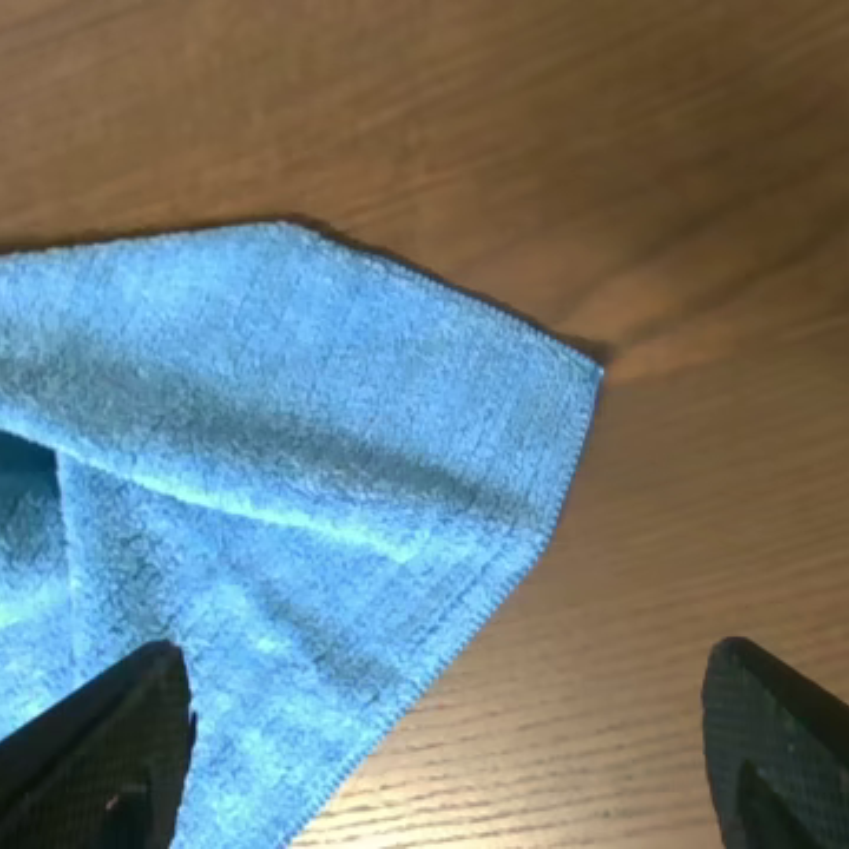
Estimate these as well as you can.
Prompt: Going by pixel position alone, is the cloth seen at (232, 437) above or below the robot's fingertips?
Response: In the photo, the cloth seen at (232, 437) is above the robot's fingertips.

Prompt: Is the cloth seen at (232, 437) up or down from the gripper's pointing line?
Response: The gripper should go down.

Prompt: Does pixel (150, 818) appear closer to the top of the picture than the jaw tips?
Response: No.

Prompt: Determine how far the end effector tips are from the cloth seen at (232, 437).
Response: Around 0.185 metres, I'd say.

